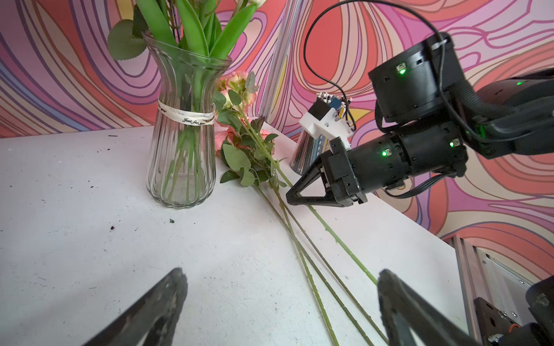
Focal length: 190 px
Relative to the jaws, the side-to-side position of the vase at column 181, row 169 is 13.7 cm to the left.
